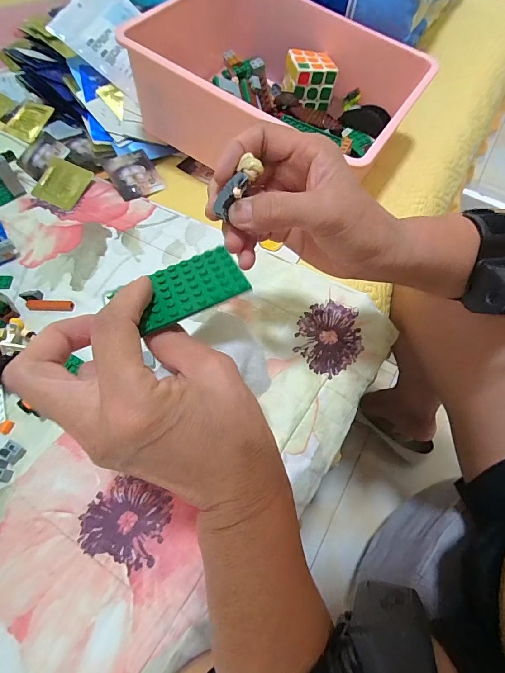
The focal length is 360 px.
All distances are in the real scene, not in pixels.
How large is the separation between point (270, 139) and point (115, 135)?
13.07 inches

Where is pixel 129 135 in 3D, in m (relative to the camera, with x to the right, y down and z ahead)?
(-0.161, -0.264, 0.470)

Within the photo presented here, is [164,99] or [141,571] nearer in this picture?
[141,571]

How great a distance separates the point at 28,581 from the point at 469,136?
2.483 feet

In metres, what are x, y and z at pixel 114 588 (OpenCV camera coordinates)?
(-0.100, 0.183, 0.261)

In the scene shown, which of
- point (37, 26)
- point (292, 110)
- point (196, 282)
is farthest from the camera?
point (37, 26)

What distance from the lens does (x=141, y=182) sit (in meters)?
0.461

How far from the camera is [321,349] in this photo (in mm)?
357

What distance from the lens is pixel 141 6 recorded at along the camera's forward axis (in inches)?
22.86

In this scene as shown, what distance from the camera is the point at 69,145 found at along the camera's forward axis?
1.556ft

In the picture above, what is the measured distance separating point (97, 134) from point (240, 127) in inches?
8.16

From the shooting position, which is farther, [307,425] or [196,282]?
[307,425]

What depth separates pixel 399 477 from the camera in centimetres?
75.4

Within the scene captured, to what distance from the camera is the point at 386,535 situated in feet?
1.945

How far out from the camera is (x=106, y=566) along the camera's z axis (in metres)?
0.269

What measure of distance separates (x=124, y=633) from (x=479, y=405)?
386 millimetres

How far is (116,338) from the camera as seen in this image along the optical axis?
0.156 m

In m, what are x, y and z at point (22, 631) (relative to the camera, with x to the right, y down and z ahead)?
(-0.161, 0.207, 0.252)

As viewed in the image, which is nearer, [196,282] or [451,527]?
[196,282]

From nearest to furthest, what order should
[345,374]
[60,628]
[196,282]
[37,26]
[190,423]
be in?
[190,423], [196,282], [60,628], [345,374], [37,26]

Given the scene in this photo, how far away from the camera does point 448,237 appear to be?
0.835ft

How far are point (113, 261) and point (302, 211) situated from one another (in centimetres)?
27.1

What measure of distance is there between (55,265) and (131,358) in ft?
1.036
